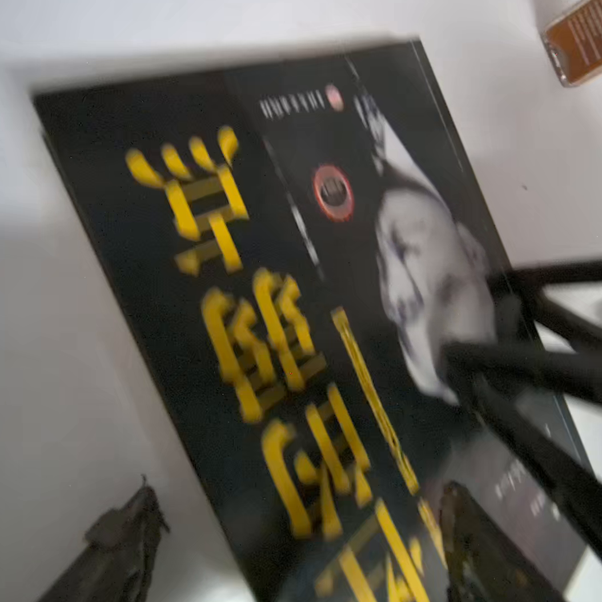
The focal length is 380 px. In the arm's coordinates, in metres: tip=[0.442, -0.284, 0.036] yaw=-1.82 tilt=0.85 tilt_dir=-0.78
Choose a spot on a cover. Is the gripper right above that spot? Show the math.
Cover: pixel (276, 192)
Spot straight below the gripper: (264, 486)
Offset right in the image ~ 0.002 m
Offset up in the image ~ 0.085 m
Image right, in the arm's axes = (cos(yaw), sin(yaw)) = (cos(-1.82), sin(-1.82)) = (-0.247, -0.969)
Image up, in the arm's axes = (-sin(yaw), cos(yaw)) = (0.969, -0.247)
Move = offset right * image right + offset up * image up = 0.002 * (-0.247, -0.969) + 0.085 * (0.969, -0.247) = (0.082, -0.023) m
Goal = tip + move = (0.442, -0.284) + (0.082, -0.023) = (0.524, -0.307) m
Length of the move = sqrt(0.082**2 + (-0.023)**2) = 0.085 m
Lined up (within 0.02 m)? 0.085 >= 0.02, so no
